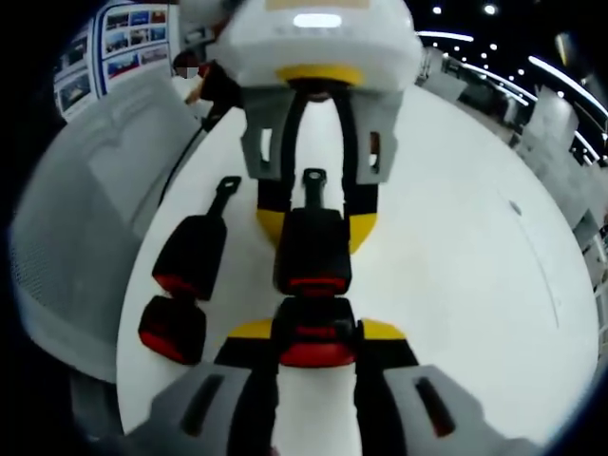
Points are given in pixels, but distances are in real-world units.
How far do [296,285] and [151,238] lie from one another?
179 mm

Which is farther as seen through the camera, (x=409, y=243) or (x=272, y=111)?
(x=409, y=243)

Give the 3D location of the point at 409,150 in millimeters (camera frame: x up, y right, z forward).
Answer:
(150, 183, 314)

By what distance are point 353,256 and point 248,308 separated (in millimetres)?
99

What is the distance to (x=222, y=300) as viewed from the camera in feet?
0.468

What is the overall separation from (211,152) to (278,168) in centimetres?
23.6

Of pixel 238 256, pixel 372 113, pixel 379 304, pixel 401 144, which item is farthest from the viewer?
pixel 401 144

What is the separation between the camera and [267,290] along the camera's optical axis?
0.496 feet

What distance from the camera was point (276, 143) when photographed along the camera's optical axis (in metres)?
0.111

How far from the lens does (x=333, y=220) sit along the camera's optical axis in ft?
0.531

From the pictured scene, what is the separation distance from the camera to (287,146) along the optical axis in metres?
0.117

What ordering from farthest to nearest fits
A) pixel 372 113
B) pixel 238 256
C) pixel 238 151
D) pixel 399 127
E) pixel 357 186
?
pixel 399 127
pixel 238 151
pixel 238 256
pixel 357 186
pixel 372 113

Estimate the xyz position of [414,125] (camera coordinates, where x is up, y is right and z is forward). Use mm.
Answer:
(275, 270, 414)

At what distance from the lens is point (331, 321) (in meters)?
0.111

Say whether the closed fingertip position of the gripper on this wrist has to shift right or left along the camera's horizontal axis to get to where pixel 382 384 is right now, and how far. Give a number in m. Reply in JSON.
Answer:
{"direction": "right", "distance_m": 0.020}

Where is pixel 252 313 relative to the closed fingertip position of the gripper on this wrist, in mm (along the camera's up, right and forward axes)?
(0, -48, 13)

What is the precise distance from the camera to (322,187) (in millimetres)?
219

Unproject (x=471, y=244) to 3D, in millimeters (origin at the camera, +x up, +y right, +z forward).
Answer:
(-15, 196, 185)

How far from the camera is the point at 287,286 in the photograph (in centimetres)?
13.0

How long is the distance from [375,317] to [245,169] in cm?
23.2

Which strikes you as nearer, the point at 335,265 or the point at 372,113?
the point at 372,113

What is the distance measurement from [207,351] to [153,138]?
0.313 m

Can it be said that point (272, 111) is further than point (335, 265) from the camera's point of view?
No

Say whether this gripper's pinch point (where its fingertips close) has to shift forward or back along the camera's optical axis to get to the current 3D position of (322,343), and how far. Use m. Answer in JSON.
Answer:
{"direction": "back", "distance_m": 0.023}

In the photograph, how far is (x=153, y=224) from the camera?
187mm

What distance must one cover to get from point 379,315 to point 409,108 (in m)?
0.701

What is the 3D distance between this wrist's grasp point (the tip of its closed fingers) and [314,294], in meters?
0.020
